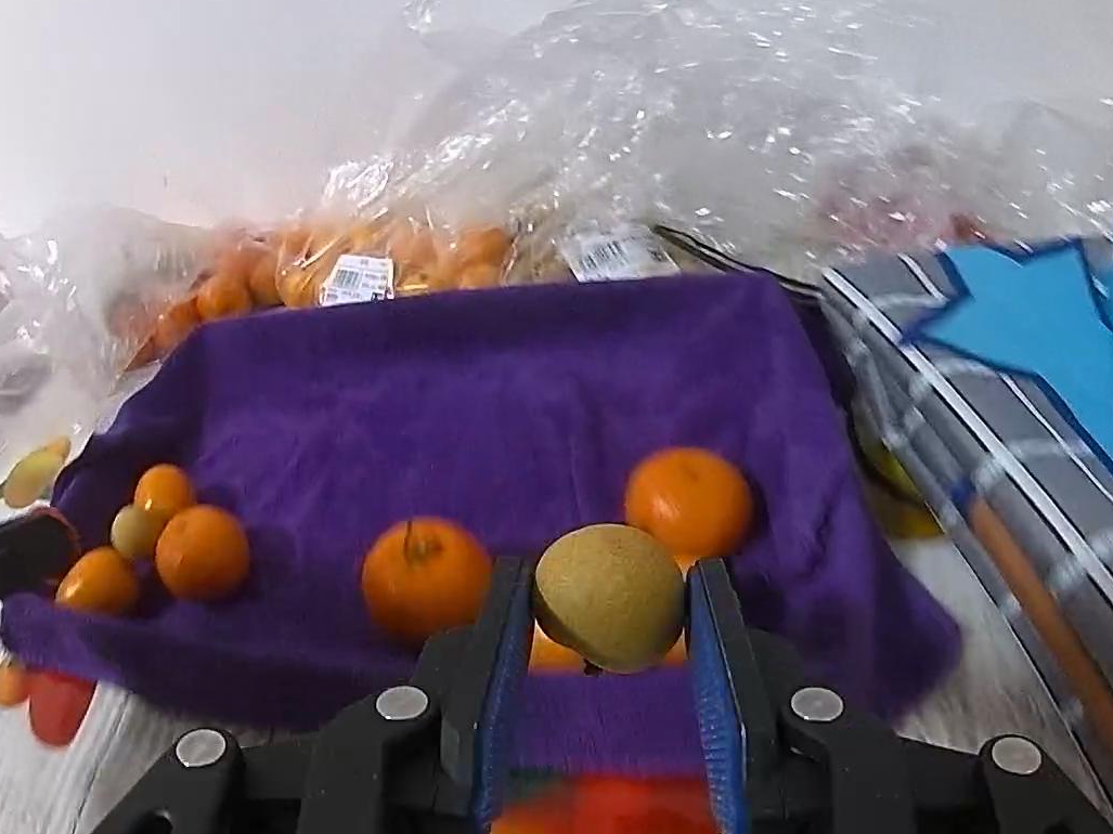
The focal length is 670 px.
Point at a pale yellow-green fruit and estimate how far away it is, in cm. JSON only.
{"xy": [610, 593], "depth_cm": 10.1}
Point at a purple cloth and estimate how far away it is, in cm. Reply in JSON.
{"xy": [508, 412], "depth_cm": 29.7}
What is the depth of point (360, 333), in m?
0.33
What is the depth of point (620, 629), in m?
0.10
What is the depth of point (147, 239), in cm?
34.7
